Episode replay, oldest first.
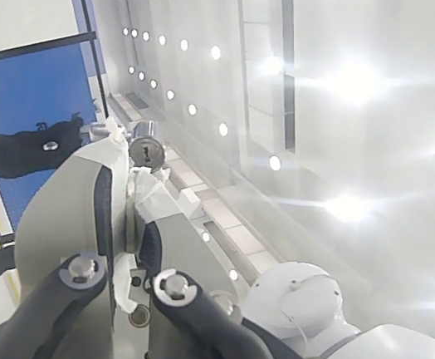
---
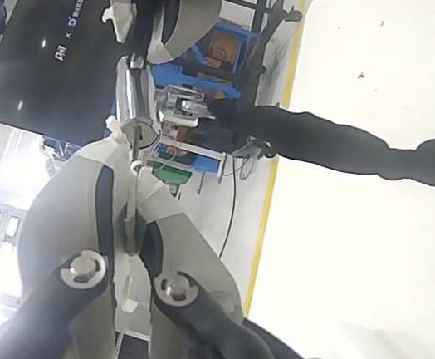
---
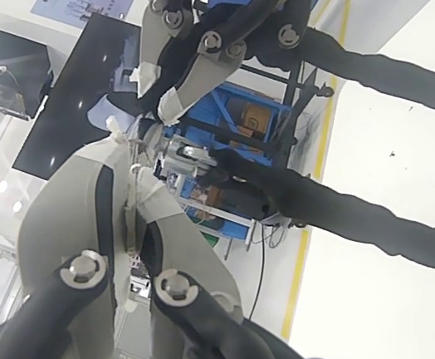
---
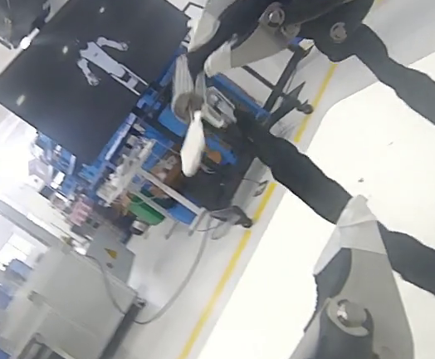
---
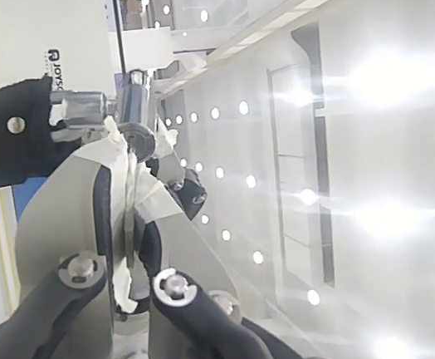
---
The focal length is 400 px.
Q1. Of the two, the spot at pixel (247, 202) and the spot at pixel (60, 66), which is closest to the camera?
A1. the spot at pixel (60, 66)

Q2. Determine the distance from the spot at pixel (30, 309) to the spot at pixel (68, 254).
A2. approx. 0.02 m

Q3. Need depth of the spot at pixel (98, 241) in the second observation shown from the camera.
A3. approx. 0.10 m

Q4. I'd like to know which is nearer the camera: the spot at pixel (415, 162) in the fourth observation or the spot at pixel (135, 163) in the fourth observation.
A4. the spot at pixel (415, 162) in the fourth observation

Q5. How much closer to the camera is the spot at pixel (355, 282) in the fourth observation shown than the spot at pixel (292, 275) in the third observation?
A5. 2.47 m

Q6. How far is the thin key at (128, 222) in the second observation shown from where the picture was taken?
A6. approx. 0.12 m

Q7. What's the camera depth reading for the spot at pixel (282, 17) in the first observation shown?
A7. approx. 5.51 m

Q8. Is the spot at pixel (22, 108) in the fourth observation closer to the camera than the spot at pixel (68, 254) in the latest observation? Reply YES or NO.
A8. NO

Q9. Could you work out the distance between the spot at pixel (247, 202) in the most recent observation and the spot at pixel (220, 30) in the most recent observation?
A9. approx. 2.89 m

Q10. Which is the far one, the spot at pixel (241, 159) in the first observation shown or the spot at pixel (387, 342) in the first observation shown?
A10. the spot at pixel (241, 159) in the first observation shown

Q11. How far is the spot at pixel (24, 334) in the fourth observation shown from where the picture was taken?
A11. approx. 3.08 m

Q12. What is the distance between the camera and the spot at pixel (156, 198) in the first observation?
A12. approx. 0.13 m

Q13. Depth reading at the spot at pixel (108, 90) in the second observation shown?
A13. approx. 2.48 m

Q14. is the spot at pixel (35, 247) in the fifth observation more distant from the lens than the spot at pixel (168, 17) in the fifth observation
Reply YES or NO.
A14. NO

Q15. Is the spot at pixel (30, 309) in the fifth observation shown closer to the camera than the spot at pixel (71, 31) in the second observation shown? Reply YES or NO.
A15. YES

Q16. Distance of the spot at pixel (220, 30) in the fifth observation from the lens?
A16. approx. 6.49 m

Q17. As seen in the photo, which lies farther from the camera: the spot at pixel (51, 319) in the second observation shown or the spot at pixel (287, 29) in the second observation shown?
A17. the spot at pixel (287, 29) in the second observation shown

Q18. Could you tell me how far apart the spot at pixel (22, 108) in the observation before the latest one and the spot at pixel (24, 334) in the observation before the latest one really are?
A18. approx. 1.95 m

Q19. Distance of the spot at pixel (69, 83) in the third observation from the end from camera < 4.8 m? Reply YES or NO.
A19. YES

